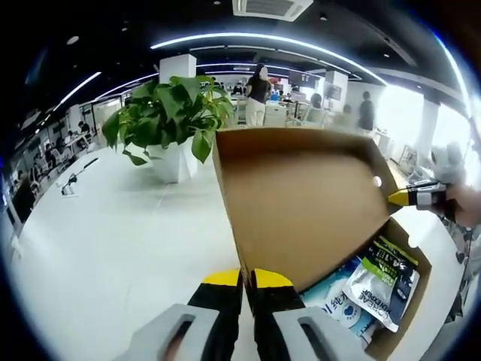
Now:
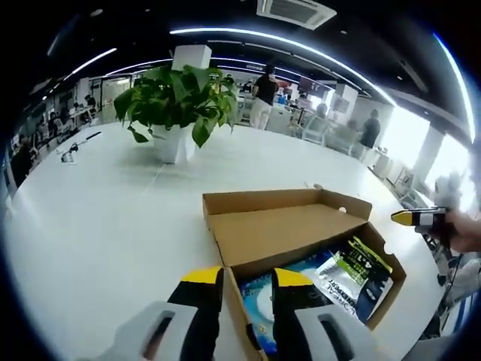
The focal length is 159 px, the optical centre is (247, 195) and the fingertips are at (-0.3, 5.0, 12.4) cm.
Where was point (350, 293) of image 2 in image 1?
[382, 297]
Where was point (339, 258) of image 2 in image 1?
[367, 262]
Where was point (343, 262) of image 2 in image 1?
[372, 266]
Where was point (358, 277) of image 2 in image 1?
[387, 279]
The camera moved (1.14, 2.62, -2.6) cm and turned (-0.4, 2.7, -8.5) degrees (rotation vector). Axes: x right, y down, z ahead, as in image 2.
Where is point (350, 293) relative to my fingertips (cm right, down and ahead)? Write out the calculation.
Match in image 1: (382, 297)
Lens distortion: too large to triangulate
Estimated depth: about 15.5 cm
Right of the camera: about 14.3 cm
Down from the camera: about 13.7 cm
From the fingertips = (right, down, depth) - fingertips = (14.3, 13.7, 15.5) - (-0.3, 5.0, 12.4) = (14.6, 8.7, 3.1) cm
Between the fingers? no
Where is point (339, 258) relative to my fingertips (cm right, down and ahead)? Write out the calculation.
Match in image 1: (367, 262)
Lens distortion: too large to triangulate
Estimated depth: about 21.1 cm
Right of the camera: about 14.8 cm
Down from the camera: about 10.2 cm
From the fingertips = (right, down, depth) - fingertips = (14.8, 10.2, 21.1) - (-0.3, 5.0, 12.4) = (15.1, 5.2, 8.7) cm
Between the fingers? no
